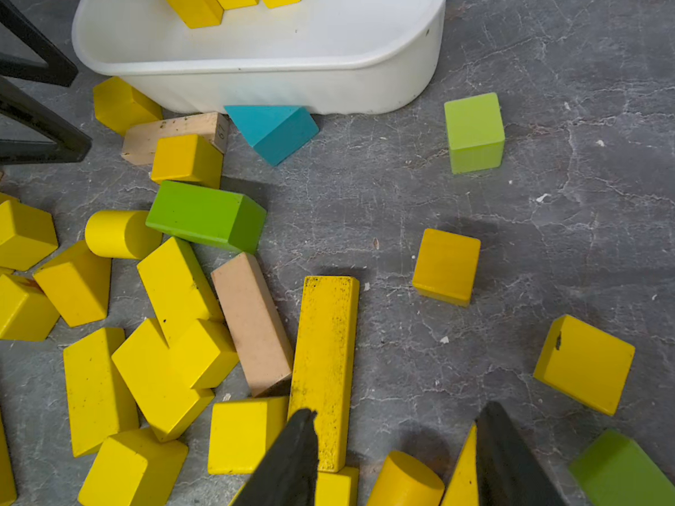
- Swiping the green cube at column 474, row 118 away from the gripper: right or left, from the camera's view?
= right
- Taking image rows numbered from the bottom, is the row of the green cube at column 474, row 118 minus the row of the yellow cylinder at column 403, row 505 positive or negative?
= positive
